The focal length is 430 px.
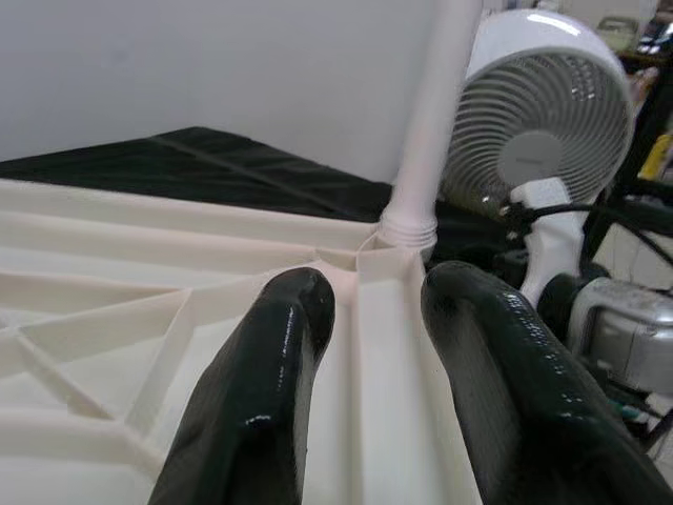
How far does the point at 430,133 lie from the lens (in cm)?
33.3

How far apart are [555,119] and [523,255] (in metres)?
0.253

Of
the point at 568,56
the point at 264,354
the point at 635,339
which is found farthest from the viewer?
the point at 568,56

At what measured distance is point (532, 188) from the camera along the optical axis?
33.1cm

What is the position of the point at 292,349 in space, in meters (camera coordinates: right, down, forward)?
(-0.007, 0.015, 0.066)

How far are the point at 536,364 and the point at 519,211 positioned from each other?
289 mm

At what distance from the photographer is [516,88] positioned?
48.0 centimetres

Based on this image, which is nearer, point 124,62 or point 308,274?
point 308,274

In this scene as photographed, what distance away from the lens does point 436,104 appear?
12.78 inches

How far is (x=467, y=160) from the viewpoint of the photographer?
52.8 centimetres

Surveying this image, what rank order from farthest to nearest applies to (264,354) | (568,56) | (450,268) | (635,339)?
(568,56) > (635,339) > (450,268) > (264,354)

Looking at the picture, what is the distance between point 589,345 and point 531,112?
12.37 inches

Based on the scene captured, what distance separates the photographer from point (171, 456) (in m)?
0.060

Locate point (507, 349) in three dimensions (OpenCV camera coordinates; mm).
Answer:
(25, 15, 64)

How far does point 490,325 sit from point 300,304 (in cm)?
3.2

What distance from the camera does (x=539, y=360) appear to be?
61 millimetres

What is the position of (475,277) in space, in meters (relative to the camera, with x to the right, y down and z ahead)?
(0.027, 0.005, 0.084)

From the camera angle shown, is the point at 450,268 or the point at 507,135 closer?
the point at 450,268

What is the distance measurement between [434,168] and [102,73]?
369 millimetres

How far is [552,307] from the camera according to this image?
0.989 ft

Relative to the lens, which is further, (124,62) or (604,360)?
(124,62)

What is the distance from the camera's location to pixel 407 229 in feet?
1.119

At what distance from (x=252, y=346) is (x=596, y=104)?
0.553m
